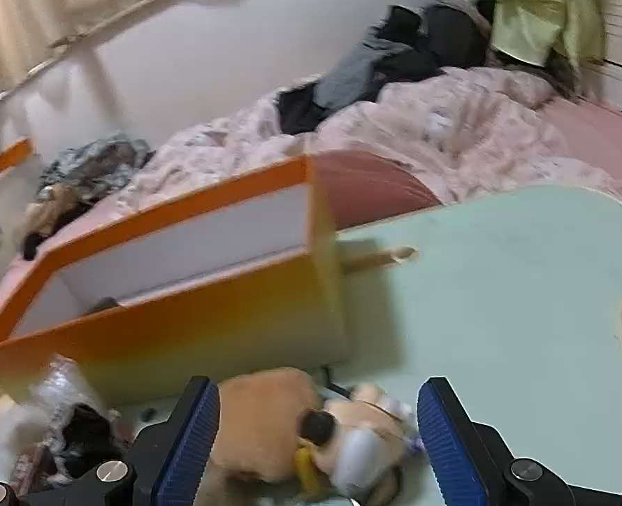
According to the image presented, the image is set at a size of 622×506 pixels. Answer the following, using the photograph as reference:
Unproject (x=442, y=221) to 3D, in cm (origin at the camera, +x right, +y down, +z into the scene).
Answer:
(9.1, -2.3, 29.2)

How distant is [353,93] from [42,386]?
1.005 meters

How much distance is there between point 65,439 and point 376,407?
12.3cm

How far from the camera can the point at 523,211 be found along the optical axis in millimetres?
269

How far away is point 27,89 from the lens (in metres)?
1.358

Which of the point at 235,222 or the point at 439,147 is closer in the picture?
the point at 235,222

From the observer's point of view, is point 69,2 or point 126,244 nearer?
point 126,244

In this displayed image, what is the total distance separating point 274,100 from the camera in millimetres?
1138

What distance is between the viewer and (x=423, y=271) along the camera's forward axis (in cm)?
25.1

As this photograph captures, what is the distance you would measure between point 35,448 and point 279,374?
126mm

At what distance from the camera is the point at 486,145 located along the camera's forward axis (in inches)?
26.14

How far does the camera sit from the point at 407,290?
0.793 feet

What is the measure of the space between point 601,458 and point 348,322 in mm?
150

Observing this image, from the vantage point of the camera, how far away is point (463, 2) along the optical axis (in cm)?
104.5

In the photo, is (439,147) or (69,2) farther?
(69,2)

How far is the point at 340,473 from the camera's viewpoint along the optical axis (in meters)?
0.133

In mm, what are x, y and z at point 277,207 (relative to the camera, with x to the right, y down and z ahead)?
(-23, -32, 295)
